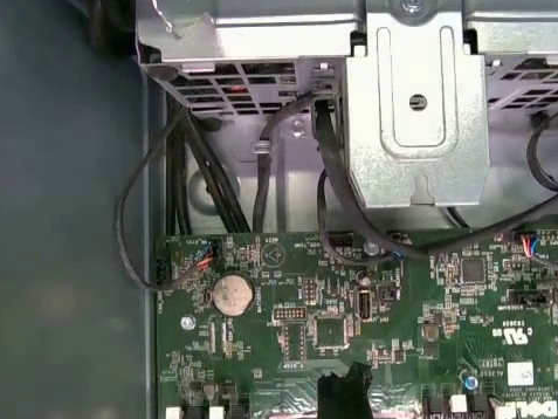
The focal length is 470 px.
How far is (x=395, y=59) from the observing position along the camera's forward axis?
0.518 feet

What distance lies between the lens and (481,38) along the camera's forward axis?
0.157m

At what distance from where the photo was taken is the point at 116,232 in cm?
20.4

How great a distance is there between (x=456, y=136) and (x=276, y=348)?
14.2 centimetres

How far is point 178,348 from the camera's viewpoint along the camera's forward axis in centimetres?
24.4

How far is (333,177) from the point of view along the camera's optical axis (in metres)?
0.168

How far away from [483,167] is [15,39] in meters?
0.153

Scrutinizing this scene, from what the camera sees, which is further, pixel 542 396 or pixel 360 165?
pixel 542 396

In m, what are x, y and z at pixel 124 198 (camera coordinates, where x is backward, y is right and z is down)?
(-0.207, -0.067, -0.005)

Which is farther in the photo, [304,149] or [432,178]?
[304,149]

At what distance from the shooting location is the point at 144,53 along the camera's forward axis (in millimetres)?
169

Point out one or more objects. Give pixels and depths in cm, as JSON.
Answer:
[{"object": "metal drive cage", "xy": [415, 90], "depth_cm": 15.7}, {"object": "coin battery", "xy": [232, 292], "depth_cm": 23.6}]

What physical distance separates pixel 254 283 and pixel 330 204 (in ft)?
0.194

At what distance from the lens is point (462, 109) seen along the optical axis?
0.510 feet

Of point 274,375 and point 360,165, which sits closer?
point 360,165

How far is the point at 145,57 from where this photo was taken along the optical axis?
0.170 metres

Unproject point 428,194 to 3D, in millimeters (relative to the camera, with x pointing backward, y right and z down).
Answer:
(-156, 52, -5)

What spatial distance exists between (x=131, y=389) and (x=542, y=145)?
24.6cm
